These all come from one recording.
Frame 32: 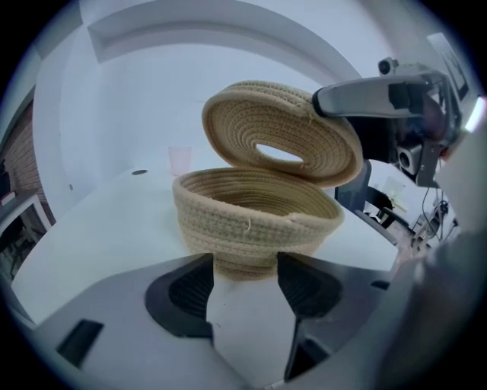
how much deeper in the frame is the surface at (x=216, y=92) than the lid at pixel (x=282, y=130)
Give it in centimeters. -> About 25.5 centimeters.
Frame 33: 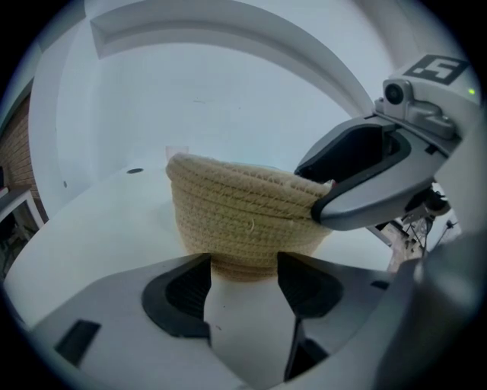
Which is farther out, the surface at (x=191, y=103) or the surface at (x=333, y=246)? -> The farther one is the surface at (x=191, y=103).
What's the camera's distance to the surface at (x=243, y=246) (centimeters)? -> Depth: 7.8 centimeters.
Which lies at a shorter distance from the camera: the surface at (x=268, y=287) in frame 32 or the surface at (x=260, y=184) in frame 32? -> It looks like the surface at (x=268, y=287) in frame 32 is nearer.
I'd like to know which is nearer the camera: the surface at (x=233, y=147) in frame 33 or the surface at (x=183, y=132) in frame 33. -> The surface at (x=183, y=132) in frame 33, I think.
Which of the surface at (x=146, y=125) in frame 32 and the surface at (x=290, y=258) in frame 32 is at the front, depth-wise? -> The surface at (x=290, y=258) in frame 32, it seems.
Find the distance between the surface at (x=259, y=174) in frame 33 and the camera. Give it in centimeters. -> Roughly 6.2 centimeters.
